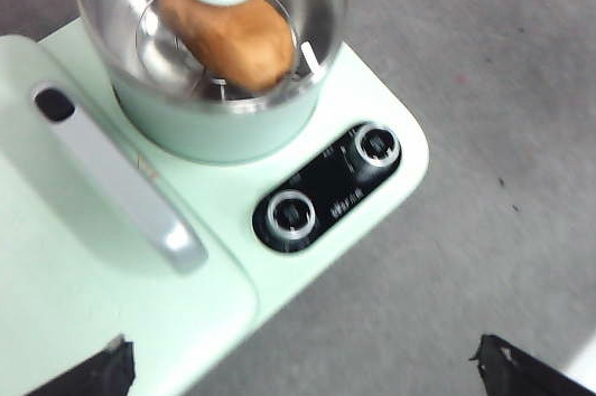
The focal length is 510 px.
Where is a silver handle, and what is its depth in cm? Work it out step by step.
Position in the image: (93, 150)
Opposite edges: (35, 89), (199, 264)
Apparent span = √((199 − 35)² + (264 − 89)²) = 240 px
True span ≈ 13.4 cm
Distance = focal length × true span ÷ apparent span = 510 × 13.4 ÷ 240 = 28.5 cm
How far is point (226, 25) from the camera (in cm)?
30.0
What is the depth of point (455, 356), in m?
0.42
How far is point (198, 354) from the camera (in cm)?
30.8
